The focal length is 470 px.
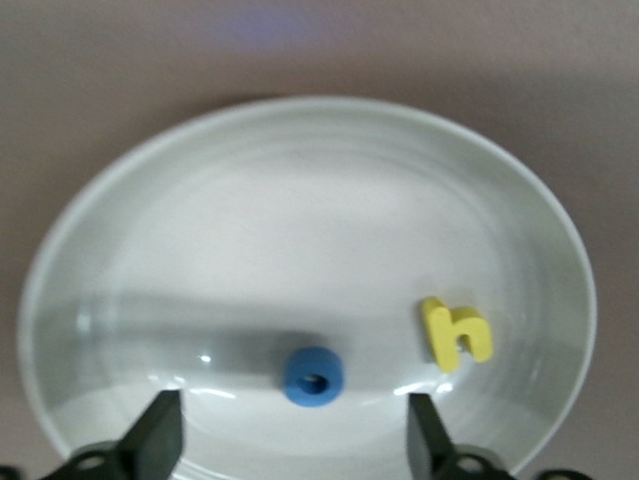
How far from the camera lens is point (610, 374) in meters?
0.207

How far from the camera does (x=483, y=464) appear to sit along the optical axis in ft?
0.351

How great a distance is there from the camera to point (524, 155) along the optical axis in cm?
16.1

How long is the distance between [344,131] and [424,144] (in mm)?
25

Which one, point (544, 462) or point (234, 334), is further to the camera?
point (544, 462)

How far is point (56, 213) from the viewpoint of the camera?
0.160 m

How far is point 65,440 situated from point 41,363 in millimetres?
34

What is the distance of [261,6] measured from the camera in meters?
0.136

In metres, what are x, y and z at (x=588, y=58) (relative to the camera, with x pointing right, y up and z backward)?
(0.087, 0.058, -0.147)

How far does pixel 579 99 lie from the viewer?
0.153 m

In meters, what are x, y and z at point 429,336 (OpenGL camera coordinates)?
(0.044, -0.038, -0.184)

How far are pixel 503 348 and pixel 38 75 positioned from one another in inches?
7.53

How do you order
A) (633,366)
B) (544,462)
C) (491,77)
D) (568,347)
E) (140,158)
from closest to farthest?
1. (140,158)
2. (491,77)
3. (568,347)
4. (633,366)
5. (544,462)

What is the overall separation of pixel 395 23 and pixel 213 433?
0.175 m

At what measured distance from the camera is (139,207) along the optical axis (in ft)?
0.488

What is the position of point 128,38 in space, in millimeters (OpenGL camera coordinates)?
(-56, 59, -138)

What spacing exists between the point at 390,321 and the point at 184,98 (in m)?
0.110

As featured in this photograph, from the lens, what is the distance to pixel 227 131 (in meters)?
0.132

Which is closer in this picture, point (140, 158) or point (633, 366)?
point (140, 158)

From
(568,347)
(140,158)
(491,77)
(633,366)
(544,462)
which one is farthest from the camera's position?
(544,462)

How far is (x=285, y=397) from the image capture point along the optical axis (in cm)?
19.8

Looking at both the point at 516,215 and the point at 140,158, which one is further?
the point at 516,215

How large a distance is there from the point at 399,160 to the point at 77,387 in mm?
141
